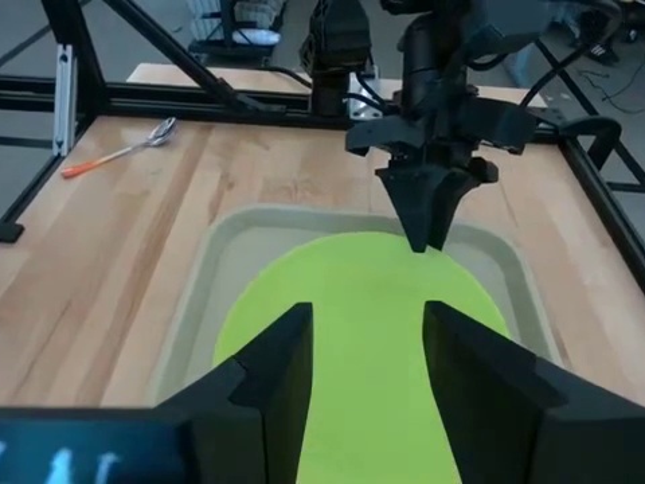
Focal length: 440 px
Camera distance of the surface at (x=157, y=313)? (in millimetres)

It's about 422 millimetres away.

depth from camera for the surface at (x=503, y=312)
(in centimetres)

44.0 centimetres.

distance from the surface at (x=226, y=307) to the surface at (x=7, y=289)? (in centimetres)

22.3 centimetres or so.

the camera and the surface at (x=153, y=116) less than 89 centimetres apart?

Yes.

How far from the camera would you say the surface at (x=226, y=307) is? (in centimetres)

43.1 centimetres or so.

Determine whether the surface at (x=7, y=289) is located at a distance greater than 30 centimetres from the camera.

Yes.

